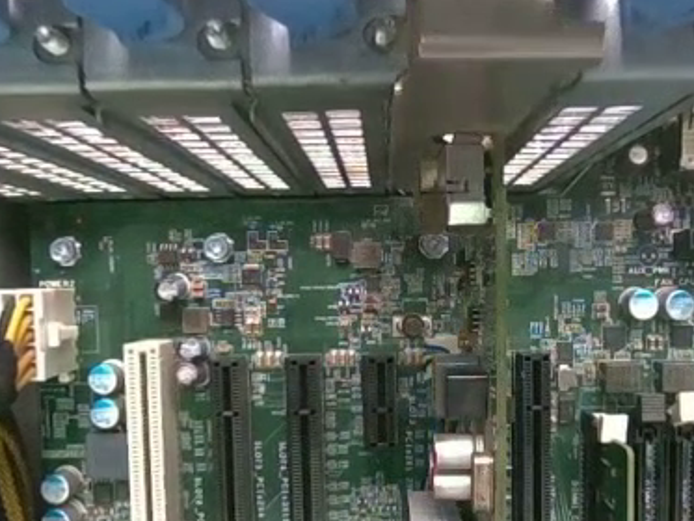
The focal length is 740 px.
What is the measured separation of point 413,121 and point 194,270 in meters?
0.108

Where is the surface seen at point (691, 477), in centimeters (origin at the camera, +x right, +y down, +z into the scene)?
(9.5, 6.0, 19.1)

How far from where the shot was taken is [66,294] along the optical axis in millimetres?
199

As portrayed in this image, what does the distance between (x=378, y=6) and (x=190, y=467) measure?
148 mm

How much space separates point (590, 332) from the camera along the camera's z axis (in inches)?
7.76

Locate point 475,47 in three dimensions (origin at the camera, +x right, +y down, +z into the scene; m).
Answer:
(0.015, -0.025, 0.088)

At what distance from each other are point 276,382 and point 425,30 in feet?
0.434

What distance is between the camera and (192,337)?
0.202 meters

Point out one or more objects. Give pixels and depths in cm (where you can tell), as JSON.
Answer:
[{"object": "green motherboard", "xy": [287, 272], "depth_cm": 20.3}, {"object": "gpu", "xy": [493, 440]}]

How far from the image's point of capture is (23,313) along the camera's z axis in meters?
0.180

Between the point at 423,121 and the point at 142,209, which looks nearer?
the point at 423,121

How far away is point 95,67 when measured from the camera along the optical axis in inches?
3.77

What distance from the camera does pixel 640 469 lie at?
7.52 inches

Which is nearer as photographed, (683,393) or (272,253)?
(683,393)

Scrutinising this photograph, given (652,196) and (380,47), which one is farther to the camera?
(652,196)

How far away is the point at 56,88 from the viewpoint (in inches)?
3.81

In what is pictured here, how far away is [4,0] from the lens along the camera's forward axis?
3.63 inches
